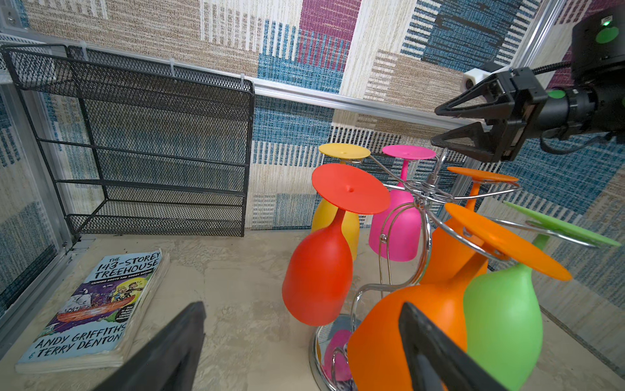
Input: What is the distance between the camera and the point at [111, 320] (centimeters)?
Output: about 34.2 cm
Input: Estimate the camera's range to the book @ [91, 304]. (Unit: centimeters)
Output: about 36.3 cm
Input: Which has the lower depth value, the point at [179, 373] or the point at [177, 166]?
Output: the point at [179, 373]
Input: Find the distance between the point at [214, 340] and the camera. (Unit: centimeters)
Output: about 37.5 cm
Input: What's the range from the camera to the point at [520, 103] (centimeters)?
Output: about 26.4 cm
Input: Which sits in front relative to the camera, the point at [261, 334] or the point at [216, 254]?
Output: the point at [261, 334]
